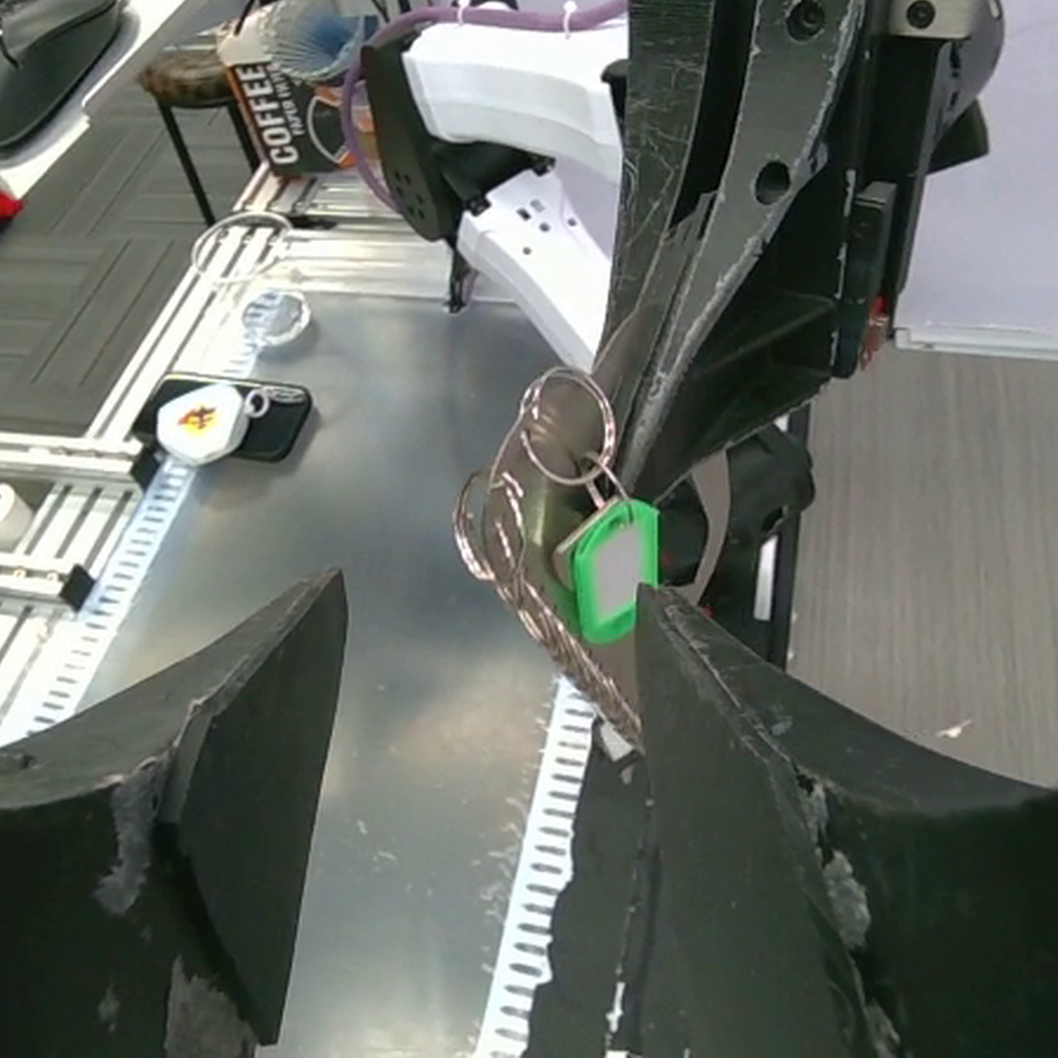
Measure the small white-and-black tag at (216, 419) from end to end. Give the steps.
Physical size: about 7.8 cm
Opposite edges: (161, 445), (251, 404)
Size in pixels = sqrt((251 - 161)^2 + (445 - 404)^2) = 99 px
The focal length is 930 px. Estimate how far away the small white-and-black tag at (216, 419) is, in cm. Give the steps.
Depth = focal length * physical size / size in pixels = 930 * 7.8 / 99 = 73.3 cm
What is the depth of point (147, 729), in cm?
8.4
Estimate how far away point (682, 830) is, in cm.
10.8
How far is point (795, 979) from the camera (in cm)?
7.0
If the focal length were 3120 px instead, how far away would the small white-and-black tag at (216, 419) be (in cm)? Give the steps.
Depth = focal length * physical size / size in pixels = 3120 * 7.8 / 99 = 245.8 cm
